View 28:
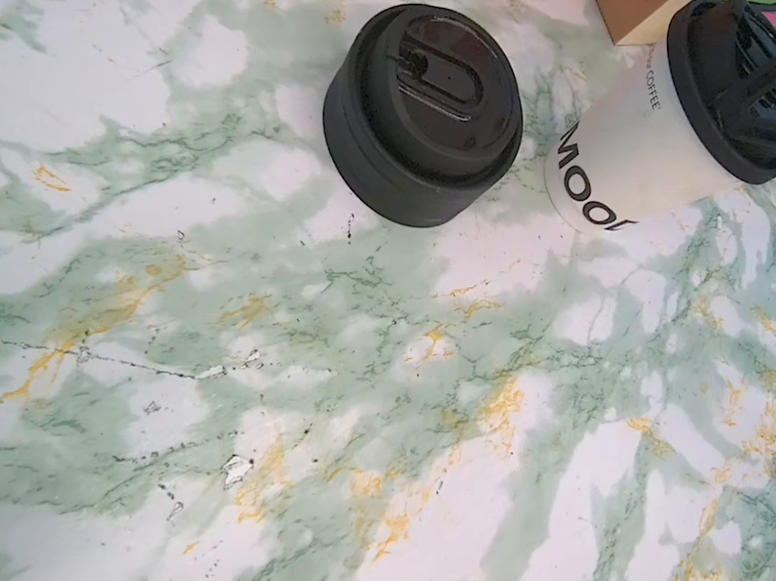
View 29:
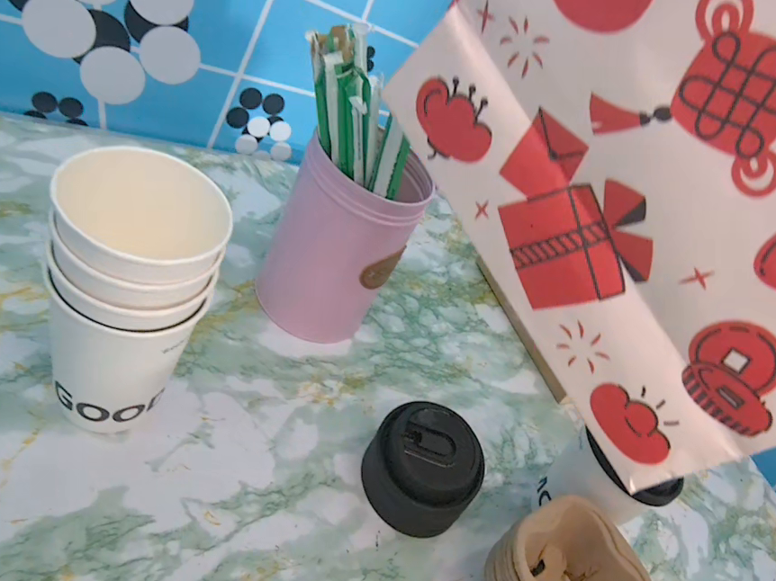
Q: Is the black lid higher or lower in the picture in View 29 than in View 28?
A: lower
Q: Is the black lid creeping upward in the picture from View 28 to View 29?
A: no
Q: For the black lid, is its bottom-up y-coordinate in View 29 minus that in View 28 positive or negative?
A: negative
